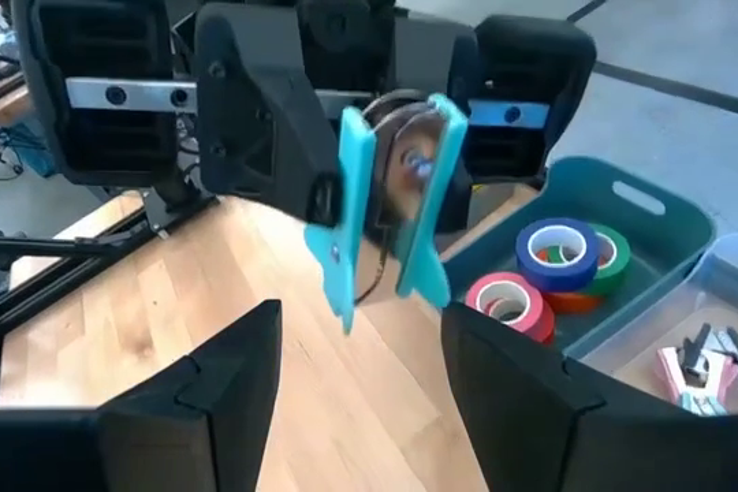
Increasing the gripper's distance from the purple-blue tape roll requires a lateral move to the left.
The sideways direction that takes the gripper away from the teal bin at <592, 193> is left.
